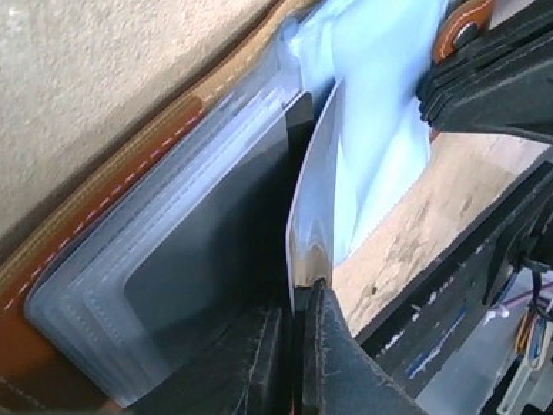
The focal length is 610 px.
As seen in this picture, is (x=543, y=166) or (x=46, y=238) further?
(x=543, y=166)

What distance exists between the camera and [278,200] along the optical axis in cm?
14.0

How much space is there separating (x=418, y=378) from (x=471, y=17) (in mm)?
297

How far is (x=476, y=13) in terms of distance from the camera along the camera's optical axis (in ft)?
0.57

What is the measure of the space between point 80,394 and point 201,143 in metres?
0.05

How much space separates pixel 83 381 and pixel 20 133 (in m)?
0.05

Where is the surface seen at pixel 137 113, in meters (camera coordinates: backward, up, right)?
(-0.110, 0.017, -0.024)

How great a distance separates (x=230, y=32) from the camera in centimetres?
11.8

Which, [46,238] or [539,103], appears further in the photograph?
[539,103]

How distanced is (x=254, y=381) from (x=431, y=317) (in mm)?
310

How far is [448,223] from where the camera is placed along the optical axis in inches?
12.60

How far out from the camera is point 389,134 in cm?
18.1

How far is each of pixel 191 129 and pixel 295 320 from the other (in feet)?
0.14

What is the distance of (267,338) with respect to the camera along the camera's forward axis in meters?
0.10

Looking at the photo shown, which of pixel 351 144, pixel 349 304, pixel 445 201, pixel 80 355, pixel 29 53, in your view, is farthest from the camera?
pixel 445 201

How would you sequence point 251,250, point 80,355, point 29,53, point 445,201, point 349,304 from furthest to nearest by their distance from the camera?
point 445,201 → point 349,304 → point 251,250 → point 80,355 → point 29,53

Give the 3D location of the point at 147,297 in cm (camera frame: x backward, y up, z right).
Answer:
(-11.7, -1.7, -2.4)

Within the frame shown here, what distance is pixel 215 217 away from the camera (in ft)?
0.41

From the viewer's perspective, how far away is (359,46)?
144mm

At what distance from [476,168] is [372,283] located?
0.326 ft

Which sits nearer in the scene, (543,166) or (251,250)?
(251,250)

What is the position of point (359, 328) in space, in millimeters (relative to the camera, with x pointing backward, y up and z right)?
(-280, -55, 39)

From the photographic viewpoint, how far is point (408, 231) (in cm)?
27.0
